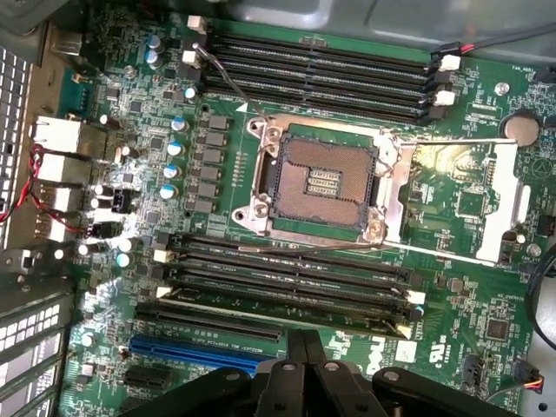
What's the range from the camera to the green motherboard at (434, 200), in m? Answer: approx. 0.21 meters
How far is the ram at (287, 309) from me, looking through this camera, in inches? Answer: approx. 8 inches
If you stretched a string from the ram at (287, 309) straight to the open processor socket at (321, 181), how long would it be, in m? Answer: approx. 0.08 meters
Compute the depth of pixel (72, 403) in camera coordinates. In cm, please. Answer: approx. 21 centimeters
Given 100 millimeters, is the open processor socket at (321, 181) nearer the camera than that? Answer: no
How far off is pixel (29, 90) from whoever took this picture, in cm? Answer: approx. 18 centimeters
